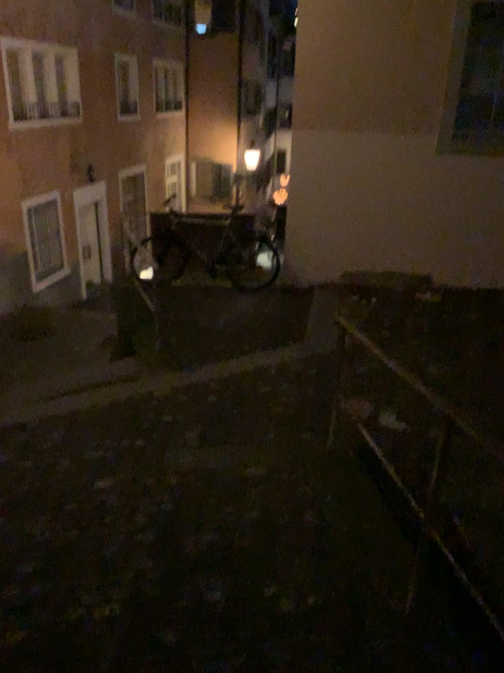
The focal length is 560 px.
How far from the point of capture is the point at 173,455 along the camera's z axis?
3.23m

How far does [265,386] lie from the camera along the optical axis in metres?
4.30

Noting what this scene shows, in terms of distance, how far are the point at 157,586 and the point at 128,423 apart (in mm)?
1794

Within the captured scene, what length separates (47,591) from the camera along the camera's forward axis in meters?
2.01

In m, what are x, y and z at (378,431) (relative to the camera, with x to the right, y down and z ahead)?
(0.86, 0.69, 3.79)

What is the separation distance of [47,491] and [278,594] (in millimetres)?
1407

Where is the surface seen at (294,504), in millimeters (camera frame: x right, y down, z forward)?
(197, 803, 2574)

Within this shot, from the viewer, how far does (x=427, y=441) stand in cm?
362

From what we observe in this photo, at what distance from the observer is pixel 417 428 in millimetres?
3752

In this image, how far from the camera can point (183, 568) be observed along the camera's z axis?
2131 millimetres

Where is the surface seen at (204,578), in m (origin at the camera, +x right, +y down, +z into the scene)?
(-0.17, 0.91, 2.05)

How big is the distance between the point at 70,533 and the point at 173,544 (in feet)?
1.53

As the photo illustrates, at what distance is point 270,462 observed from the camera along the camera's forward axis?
3.07 metres

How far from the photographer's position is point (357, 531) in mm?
2355

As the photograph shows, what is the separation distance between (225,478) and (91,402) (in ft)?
5.32

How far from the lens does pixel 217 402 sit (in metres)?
4.04
